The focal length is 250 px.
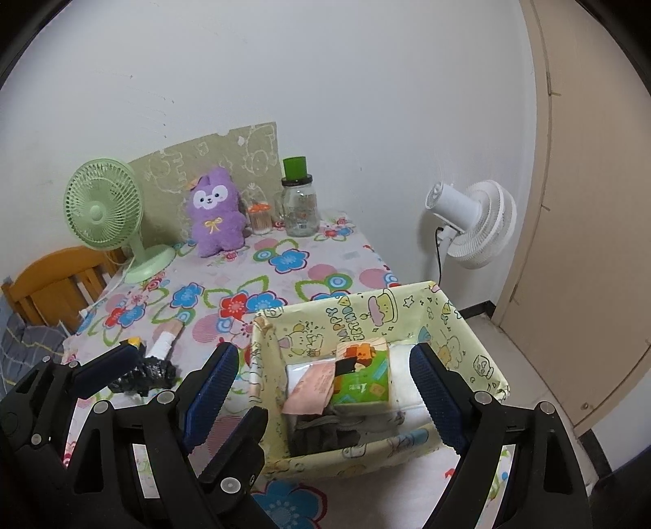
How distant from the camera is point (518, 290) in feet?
3.23

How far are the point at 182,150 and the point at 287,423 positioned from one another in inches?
26.55

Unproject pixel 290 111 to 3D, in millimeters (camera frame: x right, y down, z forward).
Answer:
(-86, -439, 547)

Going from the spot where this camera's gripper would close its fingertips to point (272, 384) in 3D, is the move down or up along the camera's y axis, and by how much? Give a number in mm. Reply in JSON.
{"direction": "down", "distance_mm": 58}

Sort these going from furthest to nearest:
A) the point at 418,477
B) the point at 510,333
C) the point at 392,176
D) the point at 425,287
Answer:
1. the point at 510,333
2. the point at 392,176
3. the point at 425,287
4. the point at 418,477

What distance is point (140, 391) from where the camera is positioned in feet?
0.85

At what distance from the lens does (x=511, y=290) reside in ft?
3.39

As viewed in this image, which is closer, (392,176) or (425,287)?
(425,287)

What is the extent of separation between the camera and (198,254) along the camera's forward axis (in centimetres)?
58.3

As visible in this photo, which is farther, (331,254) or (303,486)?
(331,254)

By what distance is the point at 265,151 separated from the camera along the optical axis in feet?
1.95

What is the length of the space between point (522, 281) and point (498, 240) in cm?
66.9

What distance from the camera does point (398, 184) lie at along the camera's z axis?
72.6cm

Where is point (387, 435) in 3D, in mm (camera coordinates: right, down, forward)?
(62, 153, 205)

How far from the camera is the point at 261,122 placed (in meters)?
0.55

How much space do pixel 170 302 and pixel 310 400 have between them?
0.37 metres

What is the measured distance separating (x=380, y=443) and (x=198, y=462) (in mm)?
206

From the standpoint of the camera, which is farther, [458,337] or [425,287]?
[425,287]

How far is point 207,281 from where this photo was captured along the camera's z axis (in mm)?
477

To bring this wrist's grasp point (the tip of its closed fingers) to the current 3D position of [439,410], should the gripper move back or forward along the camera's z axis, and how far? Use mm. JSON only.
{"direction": "back", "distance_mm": 52}

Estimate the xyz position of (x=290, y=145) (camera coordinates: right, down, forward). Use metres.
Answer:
(-0.089, -0.356, 0.601)

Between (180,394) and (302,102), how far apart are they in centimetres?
68.7

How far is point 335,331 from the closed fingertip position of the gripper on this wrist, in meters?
0.14

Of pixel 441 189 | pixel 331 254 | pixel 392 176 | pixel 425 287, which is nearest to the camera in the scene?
pixel 425 287

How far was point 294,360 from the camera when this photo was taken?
28.1cm

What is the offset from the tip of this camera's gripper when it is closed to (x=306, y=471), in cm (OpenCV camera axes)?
(-1.2, 8.1, -1.0)

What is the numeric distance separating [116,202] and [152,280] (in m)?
0.21
